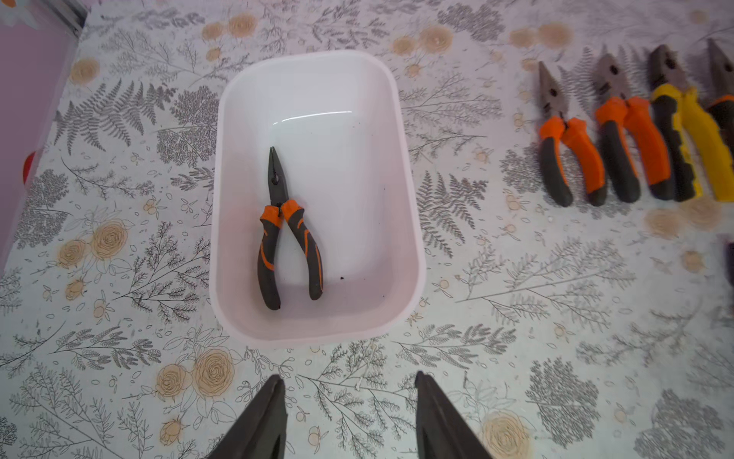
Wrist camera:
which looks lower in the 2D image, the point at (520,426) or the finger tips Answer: the point at (520,426)
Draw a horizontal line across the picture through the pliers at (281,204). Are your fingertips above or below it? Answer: below
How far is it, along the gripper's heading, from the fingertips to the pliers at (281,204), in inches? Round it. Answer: about 7 in
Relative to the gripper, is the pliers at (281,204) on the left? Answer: yes
